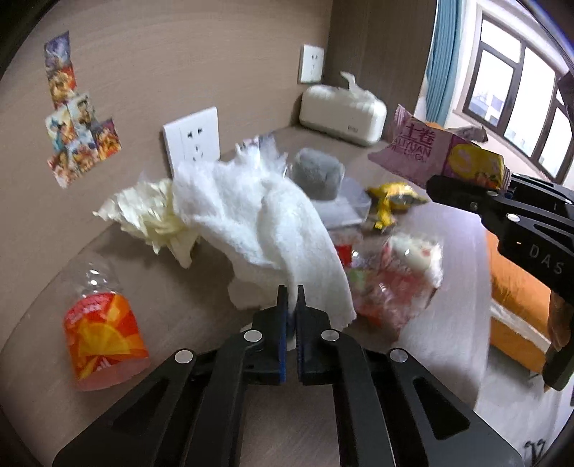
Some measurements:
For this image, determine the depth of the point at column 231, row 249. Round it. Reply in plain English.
Somewhere near 13 cm.

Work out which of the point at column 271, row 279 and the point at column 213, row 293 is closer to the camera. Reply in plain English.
The point at column 271, row 279 is the nearer one.

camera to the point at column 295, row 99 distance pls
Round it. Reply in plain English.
Depth: 38 cm.

